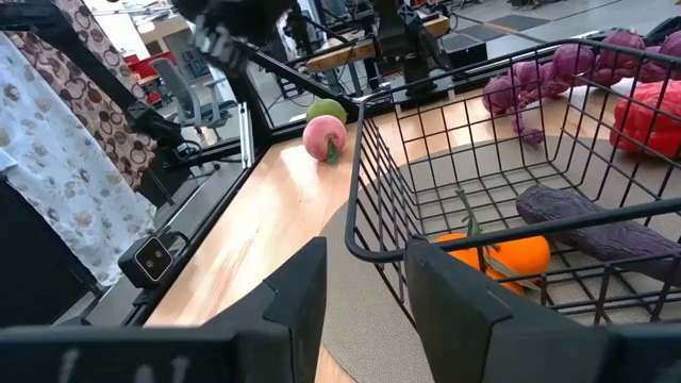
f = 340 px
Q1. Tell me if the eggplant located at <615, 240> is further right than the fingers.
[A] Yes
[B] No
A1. A

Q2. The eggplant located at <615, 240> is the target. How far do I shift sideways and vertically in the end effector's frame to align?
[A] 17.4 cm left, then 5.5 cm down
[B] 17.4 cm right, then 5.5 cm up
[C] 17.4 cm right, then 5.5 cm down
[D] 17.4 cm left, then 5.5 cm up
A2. C

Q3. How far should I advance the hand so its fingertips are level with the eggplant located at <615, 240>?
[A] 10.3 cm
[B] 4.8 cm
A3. A

